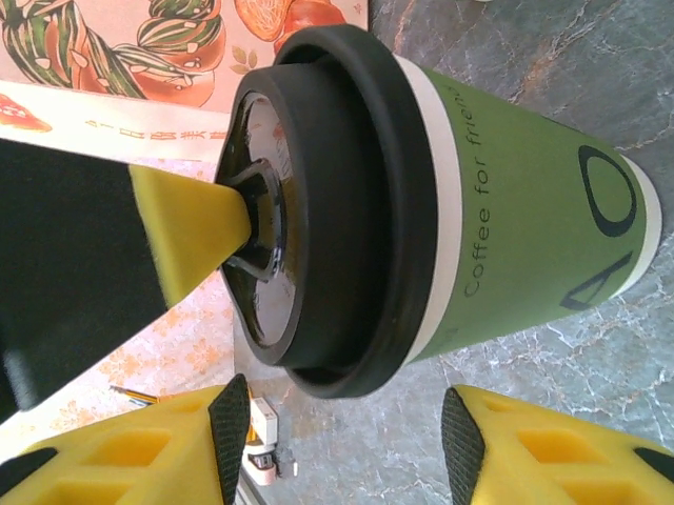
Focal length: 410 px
Prompt: To push the coffee cup at x=506, y=241 off the farther of the photo's left and right edges, which side of it do I poke, right or left?
Options: left | right
Response: right

Prompt: If the paper cup at x=527, y=209 were pushed to the right in the image, would it end up nearer the photo's centre?
Options: no | yes
Response: no

Prompt: From the middle of the image, which direction, right or left, should a sideways sweep go so that it reaches the border having never met the paper cup at x=527, y=209?
Options: right | left
Response: left

